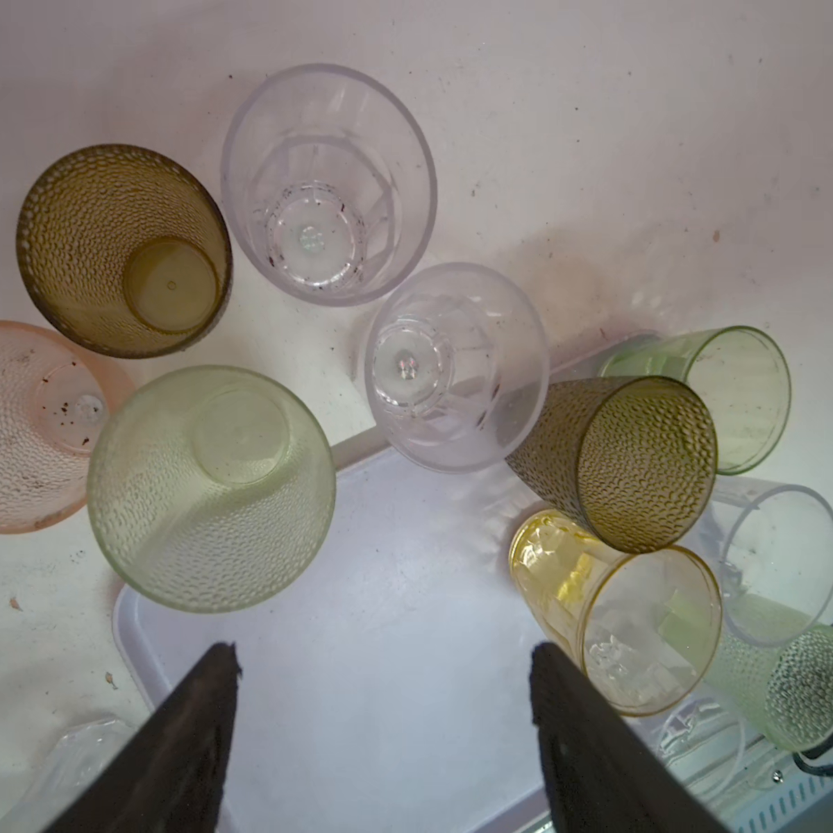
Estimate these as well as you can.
- Please report the left/right offset of the amber tumbler at pixel x=609, y=418 from the gripper. Measure in m. Number only. Use signs: + is right.
= 0.101
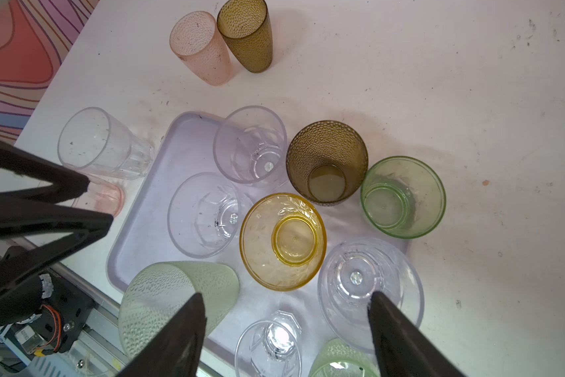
- Please report the left/right offset of the pale pink faceted tumbler at pixel x=207, y=66 from the gripper. Measure in m. Number only. Use signs: + is right.
= -0.108
